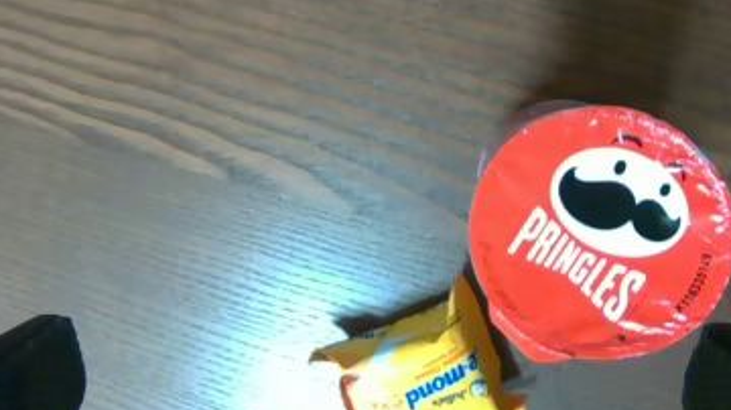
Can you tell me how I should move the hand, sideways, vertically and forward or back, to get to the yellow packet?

right: 1.9 cm, down: 14.2 cm and forward: 11.6 cm

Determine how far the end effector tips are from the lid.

~10.6 cm

